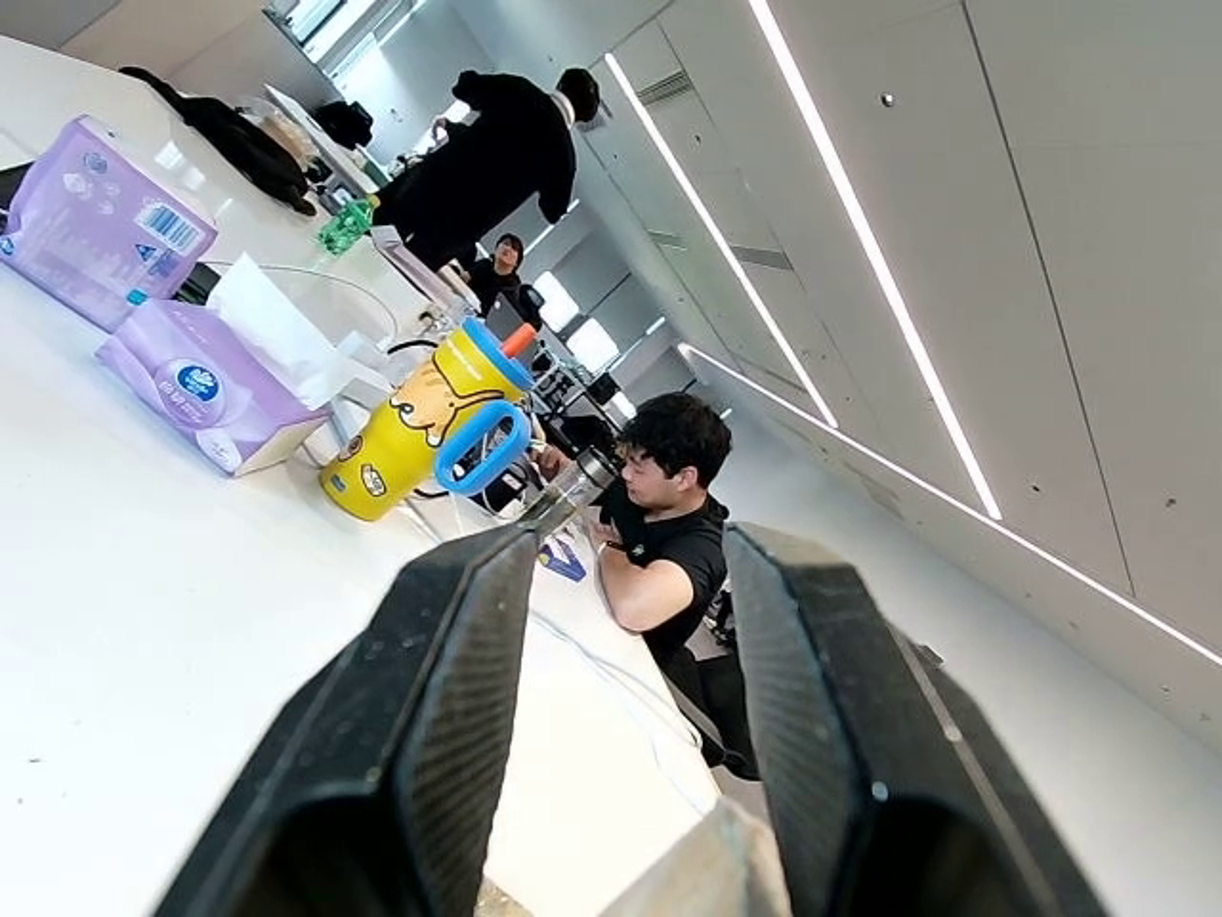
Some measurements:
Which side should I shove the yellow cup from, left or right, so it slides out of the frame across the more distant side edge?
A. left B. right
A
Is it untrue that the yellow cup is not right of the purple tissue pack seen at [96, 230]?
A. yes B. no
A
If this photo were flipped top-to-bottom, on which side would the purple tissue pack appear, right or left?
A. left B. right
A
